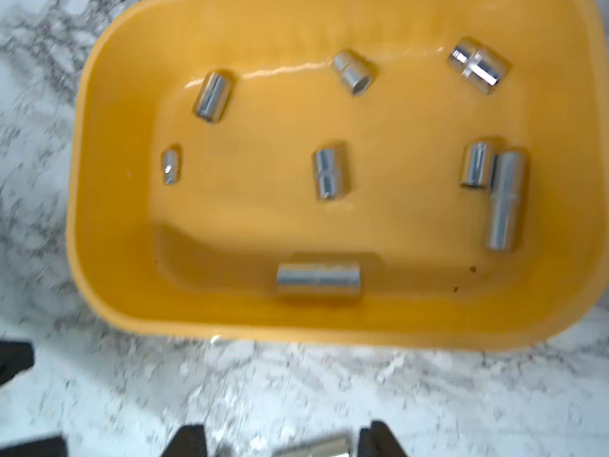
1. To blur out the stubby chrome socket at [483, 67] for privacy, which half of the image can stay sharp, right or left?
left
2. Tallying items from right to left across the image, does the stubby chrome socket at [483, 67] get tallied before the hex-mouthed chrome steel socket at [353, 72]?
yes
